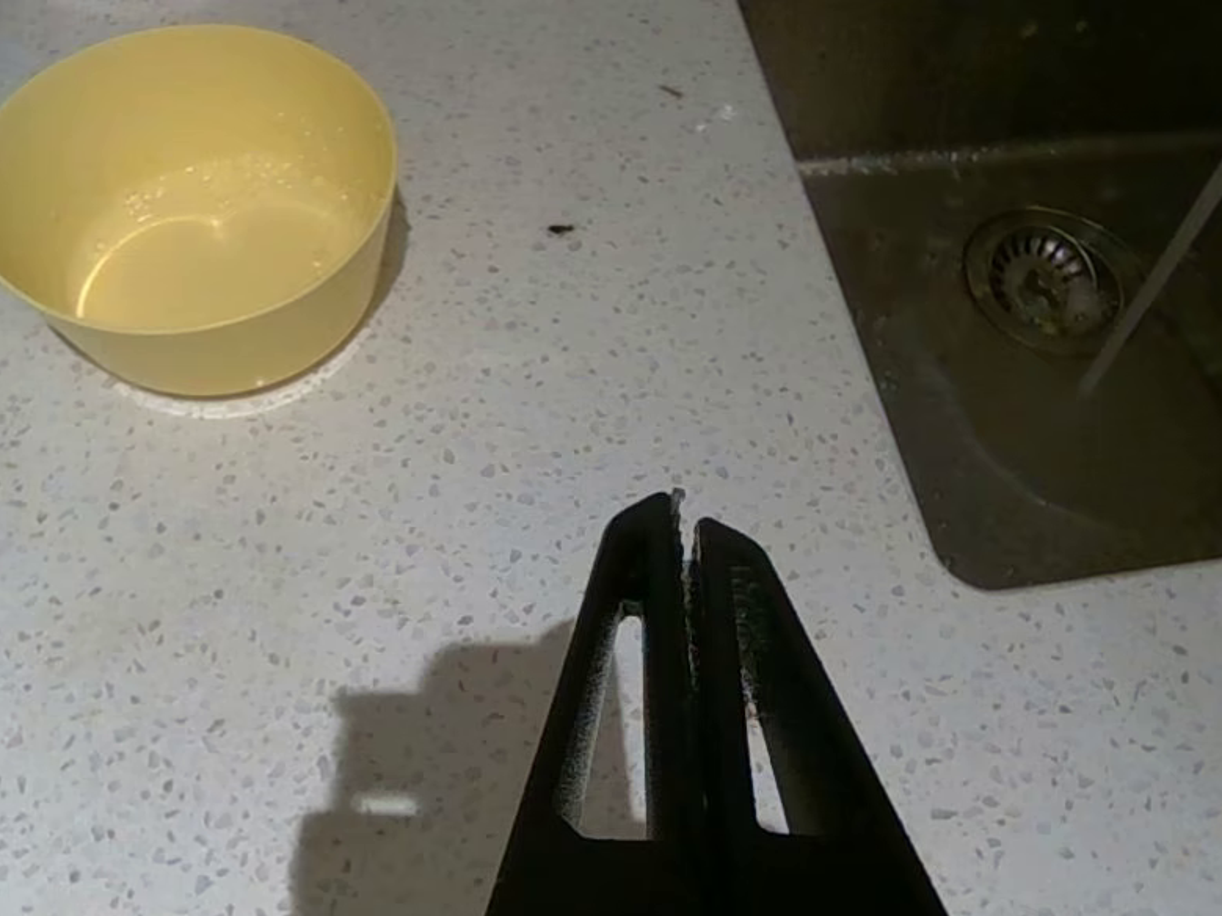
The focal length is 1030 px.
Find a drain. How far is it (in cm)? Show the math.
Position in the image: (1051, 272)
Edge pixels: (971, 237), (1117, 314)
Size in pixels = sqrt((1117 - 971)**2 + (314 - 237)**2) = 165 px
Physical size ~ 10.0 cm
Distance = focal length * physical size / size in pixels = 1030 * 10.0 / 165 = 62.4 cm
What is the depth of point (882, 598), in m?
0.304
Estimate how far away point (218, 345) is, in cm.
28.8
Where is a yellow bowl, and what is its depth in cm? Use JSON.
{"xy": [179, 174], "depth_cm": 34.7}
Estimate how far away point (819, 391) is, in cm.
33.1
